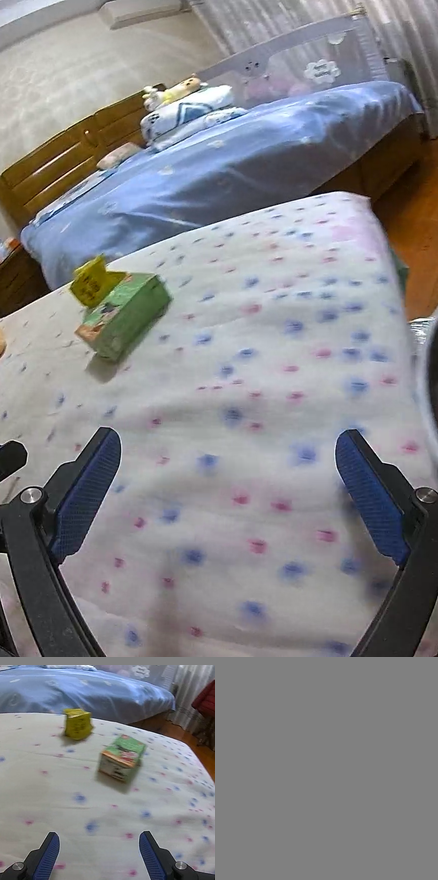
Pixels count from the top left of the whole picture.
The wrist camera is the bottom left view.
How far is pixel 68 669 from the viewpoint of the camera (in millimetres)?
1346

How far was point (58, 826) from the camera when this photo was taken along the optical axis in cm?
17.3

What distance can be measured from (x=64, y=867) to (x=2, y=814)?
0.099 meters

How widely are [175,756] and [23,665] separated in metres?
2.098

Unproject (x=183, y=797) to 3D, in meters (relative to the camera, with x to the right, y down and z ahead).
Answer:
(0.130, 0.040, 0.264)

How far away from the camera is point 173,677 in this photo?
1555mm

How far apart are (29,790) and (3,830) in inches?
2.63

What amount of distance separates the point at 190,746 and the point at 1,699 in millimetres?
1925

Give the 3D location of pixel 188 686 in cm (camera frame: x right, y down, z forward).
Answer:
(118.0, -129.9, 199.9)

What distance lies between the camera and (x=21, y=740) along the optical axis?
0.291 meters

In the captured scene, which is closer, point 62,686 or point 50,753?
point 50,753

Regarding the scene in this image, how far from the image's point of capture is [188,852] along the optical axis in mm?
182

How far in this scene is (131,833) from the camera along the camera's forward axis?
189mm

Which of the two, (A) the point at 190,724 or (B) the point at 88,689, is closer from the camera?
(B) the point at 88,689

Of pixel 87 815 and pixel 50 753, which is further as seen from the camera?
pixel 50 753

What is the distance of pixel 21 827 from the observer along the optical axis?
160 mm

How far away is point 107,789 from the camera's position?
23.9cm

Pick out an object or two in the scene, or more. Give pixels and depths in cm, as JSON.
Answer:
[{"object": "green carton", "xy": [121, 757], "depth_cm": 25.4}, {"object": "blue bed", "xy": [58, 689], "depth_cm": 53.9}, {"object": "white flowered bed", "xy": [19, 797], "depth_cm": 18.9}, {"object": "yellow carton", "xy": [77, 723], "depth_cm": 30.5}]
